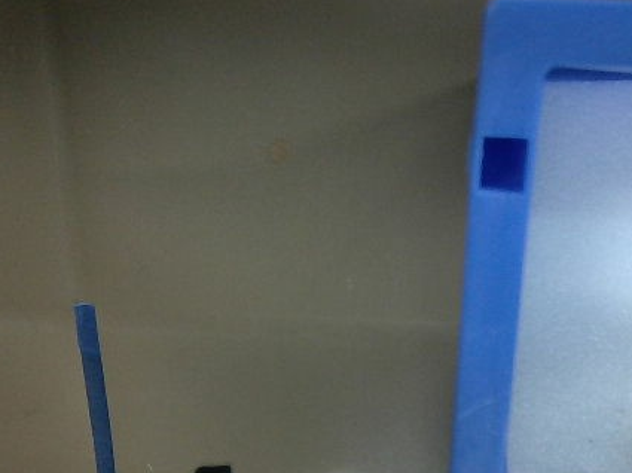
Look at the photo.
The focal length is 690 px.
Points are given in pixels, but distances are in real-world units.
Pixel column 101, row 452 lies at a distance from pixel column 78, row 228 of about 11 cm.
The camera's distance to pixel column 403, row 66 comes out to 26 cm.
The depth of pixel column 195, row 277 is 30 cm.
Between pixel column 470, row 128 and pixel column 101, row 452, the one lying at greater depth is pixel column 101, row 452.
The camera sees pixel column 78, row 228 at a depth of 31 cm.
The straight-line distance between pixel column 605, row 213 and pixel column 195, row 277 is 17 cm.
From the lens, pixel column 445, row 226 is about 27 cm away.
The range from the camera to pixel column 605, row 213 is 23 cm.
